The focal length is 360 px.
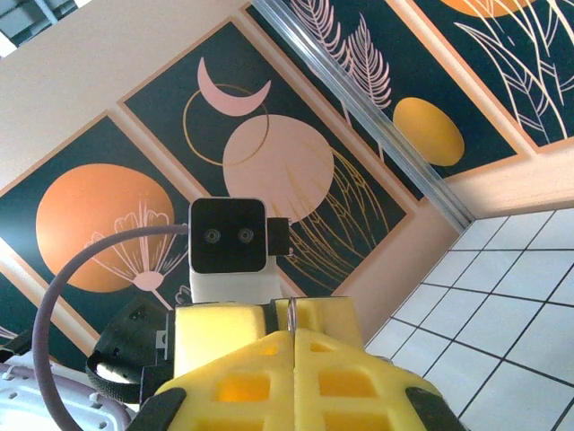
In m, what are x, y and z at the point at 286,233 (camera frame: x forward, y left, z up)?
(0.204, 0.000, -0.008)

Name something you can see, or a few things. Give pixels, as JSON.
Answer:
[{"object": "keyring", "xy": [292, 314]}]

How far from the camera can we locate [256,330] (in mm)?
104

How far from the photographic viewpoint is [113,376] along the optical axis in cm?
22.7

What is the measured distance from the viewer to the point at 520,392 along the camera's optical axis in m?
0.40

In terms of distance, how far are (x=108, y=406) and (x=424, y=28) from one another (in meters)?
0.67

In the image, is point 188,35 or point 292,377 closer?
point 292,377

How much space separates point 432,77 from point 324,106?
0.854 feet

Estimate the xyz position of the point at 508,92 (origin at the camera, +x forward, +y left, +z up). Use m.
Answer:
(0.551, -0.349, 0.200)

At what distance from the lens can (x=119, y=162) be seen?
28.74 inches

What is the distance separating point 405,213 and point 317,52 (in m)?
0.43

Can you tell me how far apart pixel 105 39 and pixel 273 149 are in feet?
1.38

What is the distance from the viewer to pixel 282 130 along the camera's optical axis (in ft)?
2.65

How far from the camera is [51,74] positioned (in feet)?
2.34

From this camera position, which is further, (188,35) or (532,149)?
(188,35)

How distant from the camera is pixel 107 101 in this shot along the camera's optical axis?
0.73 meters

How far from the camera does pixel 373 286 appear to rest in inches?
31.46

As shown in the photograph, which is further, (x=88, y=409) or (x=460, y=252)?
(x=460, y=252)
